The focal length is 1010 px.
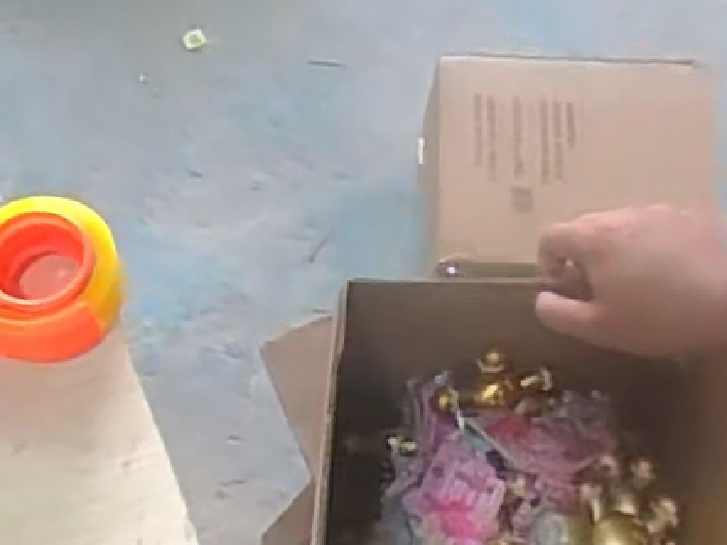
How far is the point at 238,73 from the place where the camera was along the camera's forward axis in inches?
67.23

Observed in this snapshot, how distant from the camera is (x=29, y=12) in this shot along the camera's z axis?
1.802m

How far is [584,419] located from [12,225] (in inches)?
17.94

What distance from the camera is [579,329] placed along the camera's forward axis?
65.4 cm

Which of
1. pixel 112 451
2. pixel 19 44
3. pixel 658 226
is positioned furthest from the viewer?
pixel 19 44

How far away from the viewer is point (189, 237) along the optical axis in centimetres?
158.9

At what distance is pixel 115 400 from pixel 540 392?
329 millimetres

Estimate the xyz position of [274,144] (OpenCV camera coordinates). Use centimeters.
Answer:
(-14.7, -20.6, 166.1)

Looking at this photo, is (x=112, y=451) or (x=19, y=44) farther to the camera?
(x=19, y=44)

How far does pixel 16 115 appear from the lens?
1.798 m

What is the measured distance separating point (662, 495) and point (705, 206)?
2.546 feet

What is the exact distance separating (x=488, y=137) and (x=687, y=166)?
278mm

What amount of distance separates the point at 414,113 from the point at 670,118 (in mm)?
504

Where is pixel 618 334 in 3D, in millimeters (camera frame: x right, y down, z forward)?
(159, 40, 649)

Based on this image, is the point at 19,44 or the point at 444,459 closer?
the point at 444,459

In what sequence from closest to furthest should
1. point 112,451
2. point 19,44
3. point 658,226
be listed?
1. point 658,226
2. point 112,451
3. point 19,44

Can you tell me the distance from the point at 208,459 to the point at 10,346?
0.744 m

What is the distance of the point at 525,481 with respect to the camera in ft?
2.376

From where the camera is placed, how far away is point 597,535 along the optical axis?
716mm

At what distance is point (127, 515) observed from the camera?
69.2cm

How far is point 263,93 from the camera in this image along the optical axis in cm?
166.9

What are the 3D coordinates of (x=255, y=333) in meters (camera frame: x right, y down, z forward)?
(-0.169, 0.096, 1.571)
